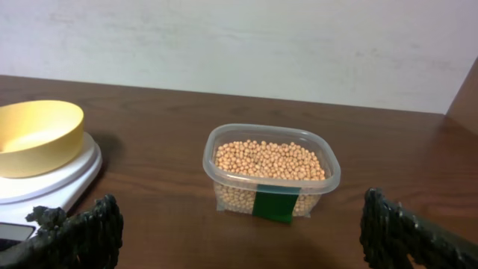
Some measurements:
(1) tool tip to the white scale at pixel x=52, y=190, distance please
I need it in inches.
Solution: 10.8 inches
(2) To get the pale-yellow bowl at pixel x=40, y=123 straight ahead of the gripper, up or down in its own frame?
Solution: down
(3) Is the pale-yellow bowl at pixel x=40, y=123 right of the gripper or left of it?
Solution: left
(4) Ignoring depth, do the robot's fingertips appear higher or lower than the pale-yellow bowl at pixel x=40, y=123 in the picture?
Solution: lower
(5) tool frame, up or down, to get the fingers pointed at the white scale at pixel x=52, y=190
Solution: down
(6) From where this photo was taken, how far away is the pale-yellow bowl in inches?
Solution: 12.7 inches
